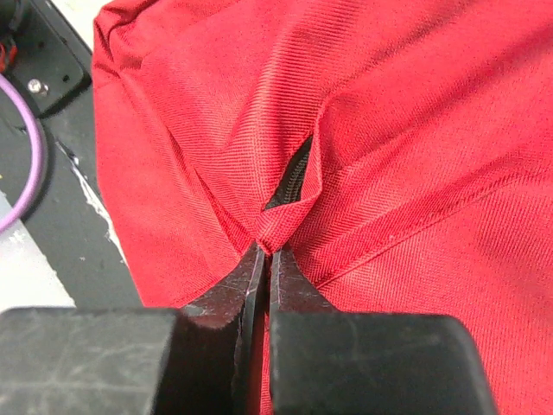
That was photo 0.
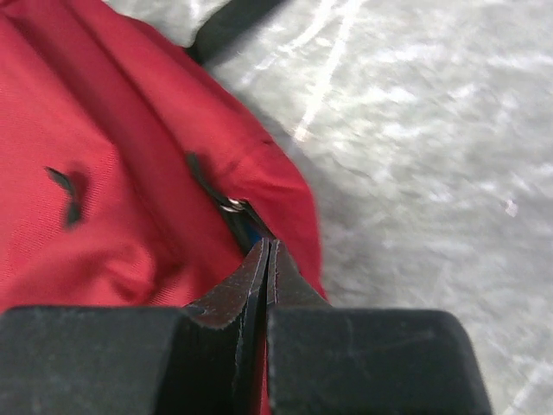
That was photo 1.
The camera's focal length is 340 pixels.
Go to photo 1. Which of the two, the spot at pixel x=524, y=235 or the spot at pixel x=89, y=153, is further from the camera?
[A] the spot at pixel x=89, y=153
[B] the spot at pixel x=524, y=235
B
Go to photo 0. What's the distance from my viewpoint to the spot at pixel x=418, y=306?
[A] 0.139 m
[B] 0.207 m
A
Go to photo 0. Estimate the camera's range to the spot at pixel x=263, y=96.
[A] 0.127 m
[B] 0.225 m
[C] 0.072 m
A
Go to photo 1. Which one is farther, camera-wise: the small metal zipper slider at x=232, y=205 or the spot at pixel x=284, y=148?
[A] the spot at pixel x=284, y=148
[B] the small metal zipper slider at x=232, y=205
A
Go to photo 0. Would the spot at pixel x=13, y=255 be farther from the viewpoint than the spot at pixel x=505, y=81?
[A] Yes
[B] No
A
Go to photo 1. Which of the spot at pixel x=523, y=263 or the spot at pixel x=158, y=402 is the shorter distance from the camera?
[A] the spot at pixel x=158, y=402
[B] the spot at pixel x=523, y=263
A
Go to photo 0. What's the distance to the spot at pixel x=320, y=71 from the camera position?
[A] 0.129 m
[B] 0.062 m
A
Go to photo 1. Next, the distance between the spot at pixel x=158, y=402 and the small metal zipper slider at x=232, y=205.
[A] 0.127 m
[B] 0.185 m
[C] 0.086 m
B
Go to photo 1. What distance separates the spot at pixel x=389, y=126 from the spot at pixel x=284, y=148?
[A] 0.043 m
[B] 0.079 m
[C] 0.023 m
B
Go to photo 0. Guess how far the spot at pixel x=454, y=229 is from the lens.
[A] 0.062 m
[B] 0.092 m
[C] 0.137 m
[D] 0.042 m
C
